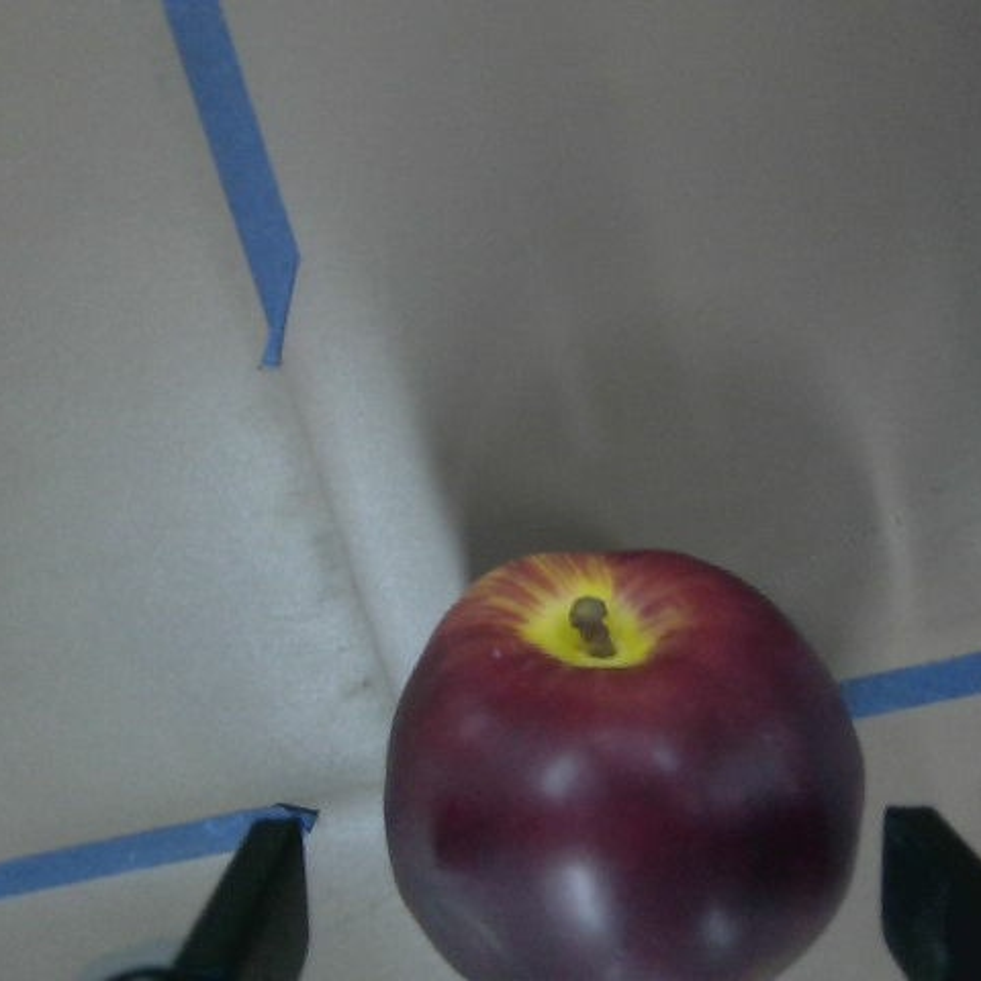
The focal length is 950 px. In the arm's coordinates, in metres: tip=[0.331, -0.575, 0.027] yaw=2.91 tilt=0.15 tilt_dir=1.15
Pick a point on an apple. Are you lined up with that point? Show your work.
Apple: at (624, 761)
Spot straight below the gripper: (587, 835)
Gap right in the image ≈ 0.006 m
Gap up in the image ≈ 0.023 m
Image right, in the arm's axes = (cos(yaw), sin(yaw)) = (cos(2.91), sin(2.91)) = (-0.973, 0.230)
Image up, in the arm's axes = (-sin(yaw), cos(yaw)) = (-0.230, -0.973)
Move = gap right * image right + gap up * image up = 0.006 * (-0.973, 0.230) + 0.023 * (-0.230, -0.973) = (-0.011, -0.021) m
Target = tip + move = (0.331, -0.575) + (-0.011, -0.021) = (0.320, -0.596) m
Distance to move = sqrt((-0.011)^2 + (-0.021)^2) = 0.024 m
Lined up (within 0.02 m)? 0.024 >= 0.02, so no
